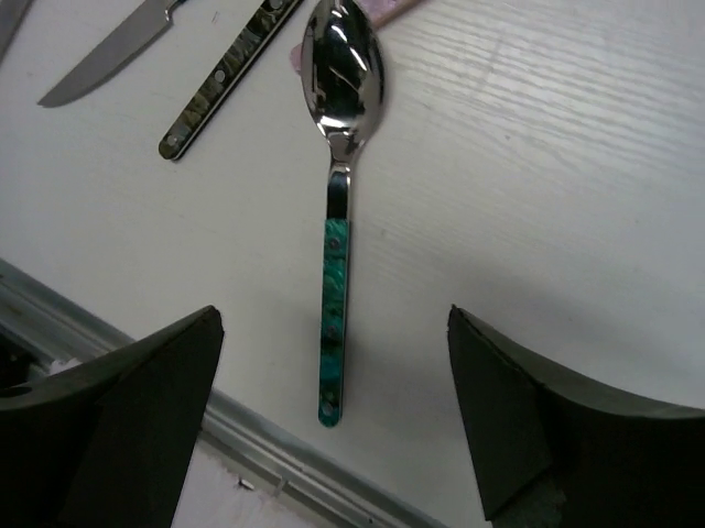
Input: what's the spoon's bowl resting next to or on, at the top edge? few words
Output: a pink object
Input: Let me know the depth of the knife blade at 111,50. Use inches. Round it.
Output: Approximately 10 in.
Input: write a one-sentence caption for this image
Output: A spoon with a teal handle lies between two dark gripper fingers, with other cutlery nearby.
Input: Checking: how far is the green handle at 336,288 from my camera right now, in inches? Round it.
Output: About 9 in from the camera.
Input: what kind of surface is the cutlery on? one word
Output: Table
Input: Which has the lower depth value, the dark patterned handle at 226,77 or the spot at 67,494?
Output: Looks like the spot at 67,494.
